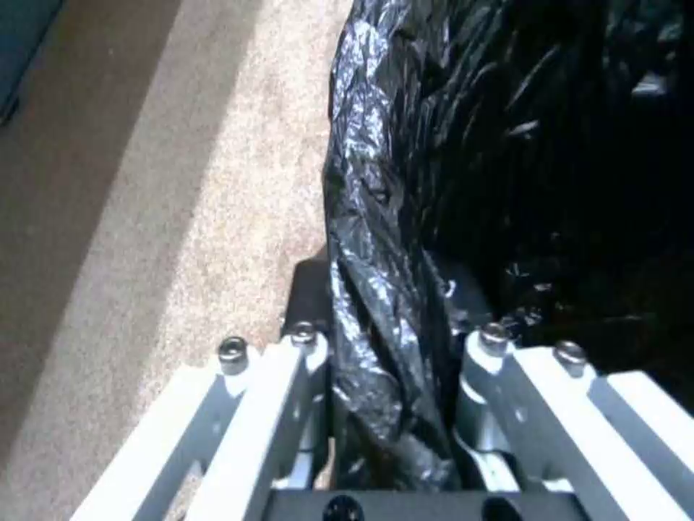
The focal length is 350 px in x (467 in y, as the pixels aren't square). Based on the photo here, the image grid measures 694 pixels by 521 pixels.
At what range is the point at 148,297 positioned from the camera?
45.3 cm

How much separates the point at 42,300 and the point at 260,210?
0.316 meters

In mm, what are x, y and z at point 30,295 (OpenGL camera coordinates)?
(-434, -38, -482)

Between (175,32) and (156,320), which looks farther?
(175,32)

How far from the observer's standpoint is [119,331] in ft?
1.460

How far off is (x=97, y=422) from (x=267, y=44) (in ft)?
1.483

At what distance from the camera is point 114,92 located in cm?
57.1

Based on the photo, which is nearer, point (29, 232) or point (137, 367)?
point (137, 367)

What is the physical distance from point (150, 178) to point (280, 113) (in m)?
0.201

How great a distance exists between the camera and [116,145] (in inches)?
21.18

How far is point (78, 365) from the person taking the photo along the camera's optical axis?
1.445 ft

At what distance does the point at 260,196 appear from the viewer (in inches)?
18.52

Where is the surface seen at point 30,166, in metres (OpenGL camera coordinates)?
(-0.495, 0.109, -0.550)

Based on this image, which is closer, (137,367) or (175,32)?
(137,367)

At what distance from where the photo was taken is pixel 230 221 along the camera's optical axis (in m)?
0.467

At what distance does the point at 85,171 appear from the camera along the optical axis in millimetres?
533

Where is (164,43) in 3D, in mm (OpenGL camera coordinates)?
(-303, 271, -587)

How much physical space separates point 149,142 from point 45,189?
17.2cm

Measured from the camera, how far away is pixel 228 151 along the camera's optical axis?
501 mm

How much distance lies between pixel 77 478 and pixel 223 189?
0.305 meters

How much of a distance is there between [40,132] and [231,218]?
0.378m
